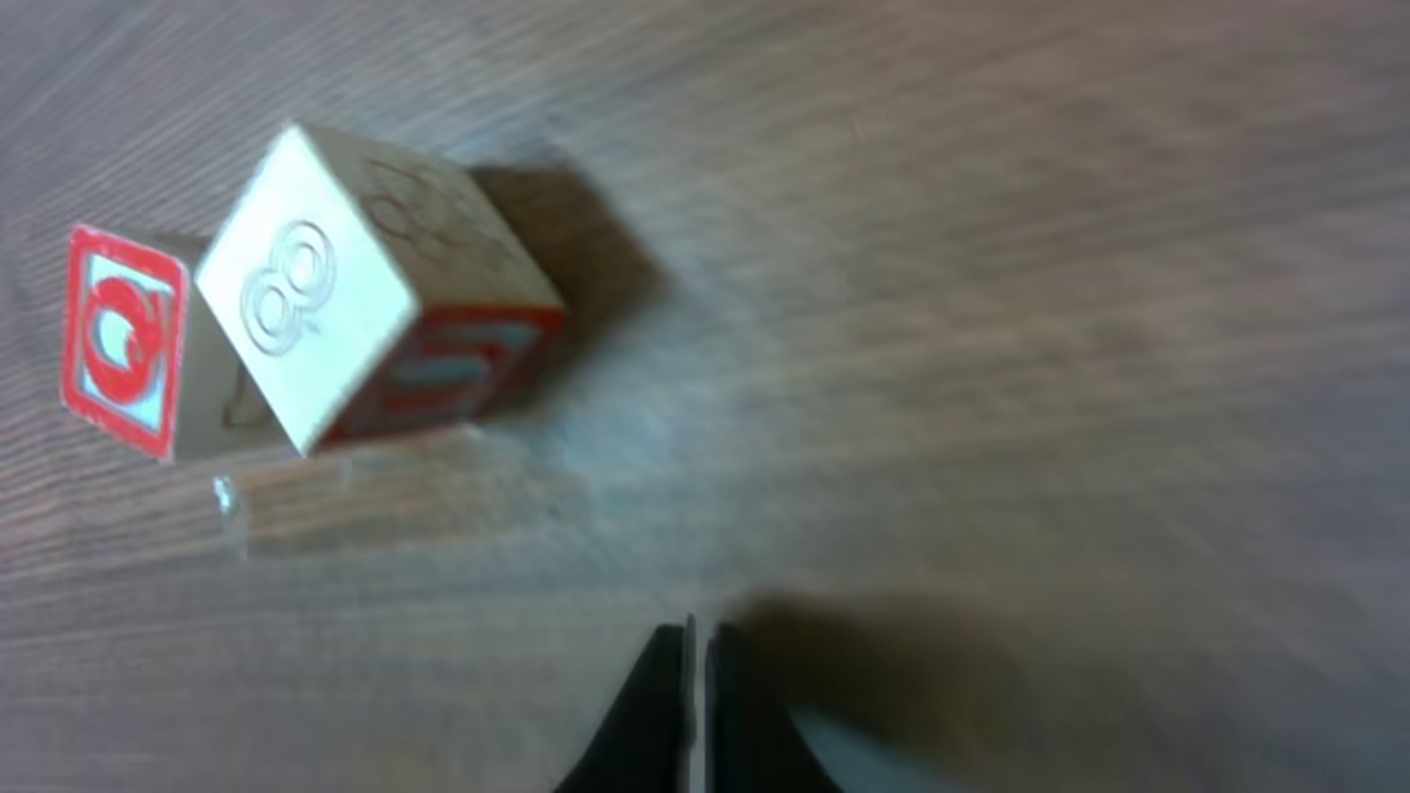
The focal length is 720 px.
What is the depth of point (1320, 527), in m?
0.071
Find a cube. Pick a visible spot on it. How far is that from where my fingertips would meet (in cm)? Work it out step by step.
Where the fingertips would meet: at (696, 657), depth: about 9.5 cm
Cube: at (380, 294), depth: about 8.0 cm
Forward = object depth - fingertip depth = 8.0 - 9.5 = -1.5 cm
Right of the fingertips: about -3.6 cm
Down from the fingertips: about -4.6 cm
Total distance = sqrt(forward^2 + right^2 + down^2) = sqrt((-1.5)^2 + (-3.6)^2 + (-4.6)^2) = 6.0 cm
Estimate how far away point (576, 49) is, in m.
0.102
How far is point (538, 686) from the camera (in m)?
0.114
